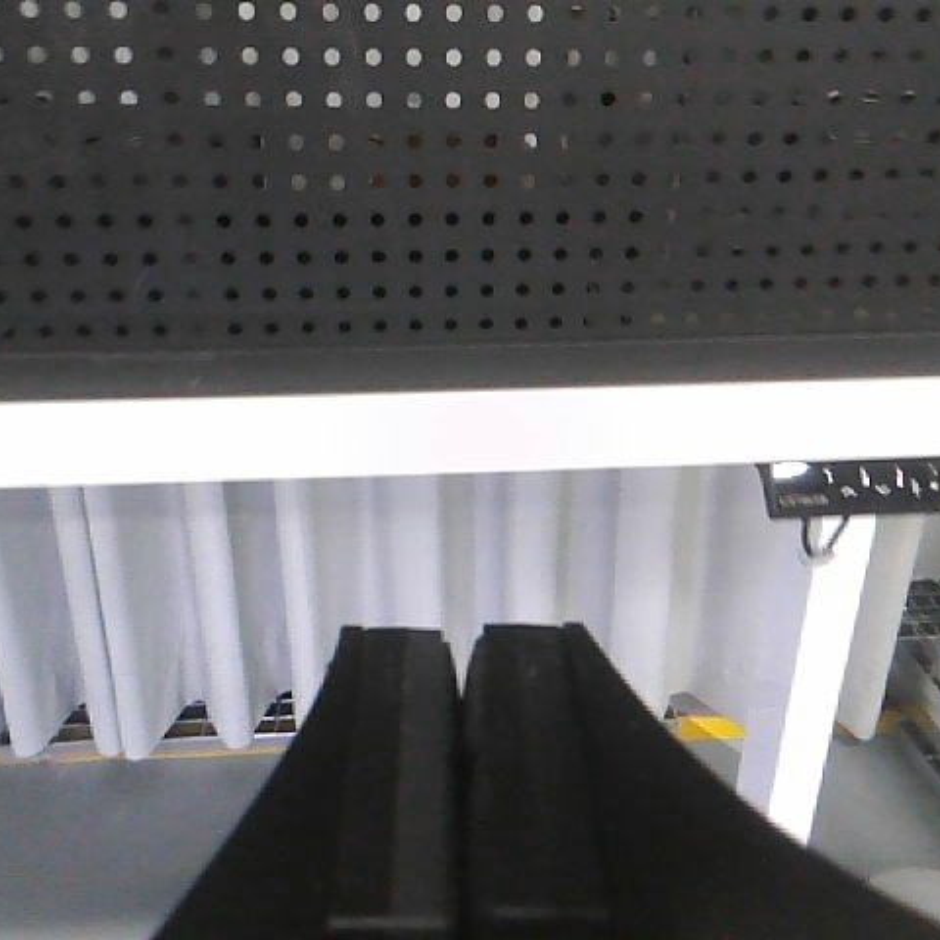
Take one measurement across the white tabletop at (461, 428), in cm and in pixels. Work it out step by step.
True size ≈ 3.8 cm
Edges: (460, 392), (463, 472)
Apparent size = √((463 - 460)² + (472 - 392)²) = 80 px
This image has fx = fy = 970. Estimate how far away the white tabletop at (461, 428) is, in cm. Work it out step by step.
Distance from the camera = focal length · true size / apparent size = 970 · 3.8 / 80 = 46.1 cm
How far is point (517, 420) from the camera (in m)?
0.453
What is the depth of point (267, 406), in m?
0.446
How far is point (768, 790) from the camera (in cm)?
92.5
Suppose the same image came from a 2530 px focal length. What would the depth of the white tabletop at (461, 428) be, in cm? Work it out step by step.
Distance from the camera = focal length · true size / apparent size = 2530 · 3.8 / 80 = 120.2 cm
